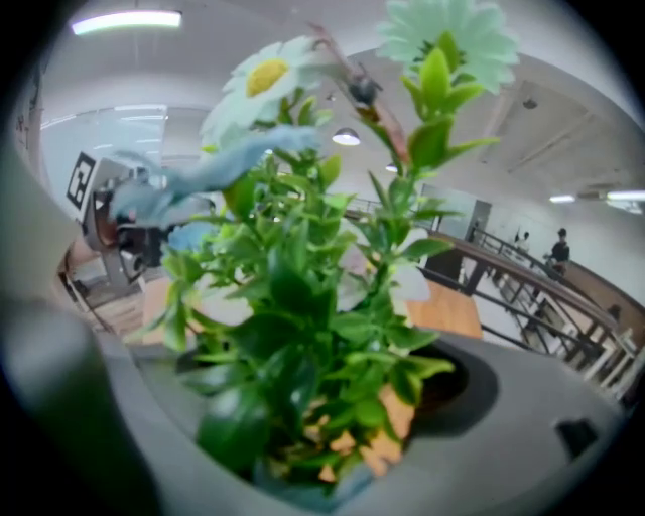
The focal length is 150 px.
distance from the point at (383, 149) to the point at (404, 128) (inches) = 57.3
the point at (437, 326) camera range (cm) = 40.0
